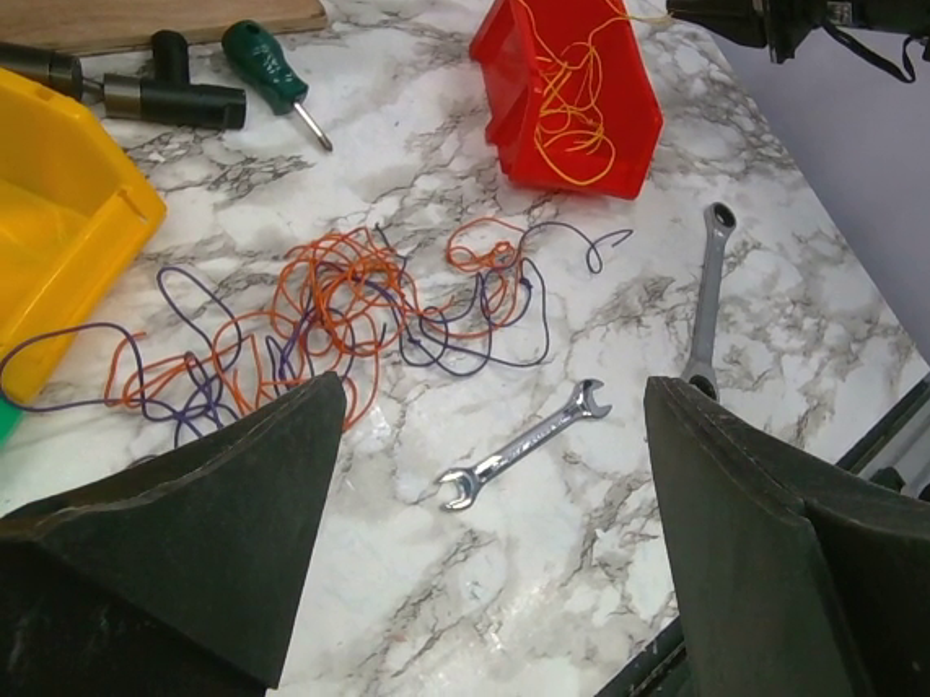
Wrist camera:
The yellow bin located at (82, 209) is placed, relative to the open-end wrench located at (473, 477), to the left in this shot.
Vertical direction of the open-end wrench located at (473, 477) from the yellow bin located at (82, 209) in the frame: down
